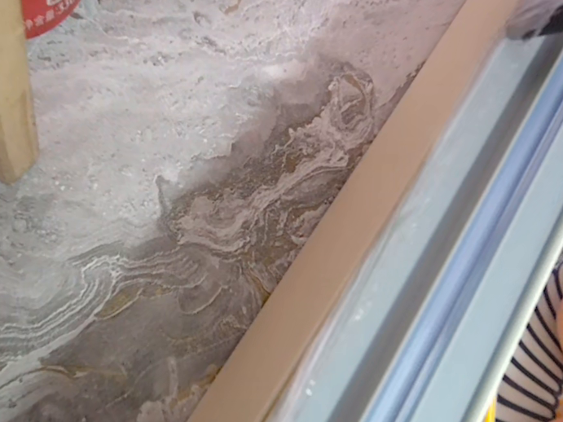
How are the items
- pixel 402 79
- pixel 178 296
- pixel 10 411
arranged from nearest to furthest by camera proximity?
1. pixel 10 411
2. pixel 178 296
3. pixel 402 79

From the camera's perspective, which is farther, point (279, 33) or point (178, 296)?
point (279, 33)

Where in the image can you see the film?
(317,389)

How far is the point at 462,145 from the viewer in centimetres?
15.8

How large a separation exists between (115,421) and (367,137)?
0.138 m

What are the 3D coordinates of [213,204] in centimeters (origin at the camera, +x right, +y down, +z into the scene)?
(-2.6, -0.3, 19.8)

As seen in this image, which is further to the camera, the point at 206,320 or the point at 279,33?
the point at 279,33

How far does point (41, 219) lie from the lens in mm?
175

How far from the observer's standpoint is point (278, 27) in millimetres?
222

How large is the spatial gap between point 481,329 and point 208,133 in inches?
4.39

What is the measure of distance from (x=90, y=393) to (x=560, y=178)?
15.6 cm

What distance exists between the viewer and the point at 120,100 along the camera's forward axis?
0.192 meters

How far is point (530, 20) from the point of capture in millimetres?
175

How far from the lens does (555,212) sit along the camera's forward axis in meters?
0.166

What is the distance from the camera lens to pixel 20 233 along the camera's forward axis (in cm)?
17.2

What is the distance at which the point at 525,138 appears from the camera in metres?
0.166

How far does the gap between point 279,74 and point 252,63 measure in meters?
0.011

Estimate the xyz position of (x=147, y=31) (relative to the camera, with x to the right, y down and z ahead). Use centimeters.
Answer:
(-5.1, -6.3, 20.1)
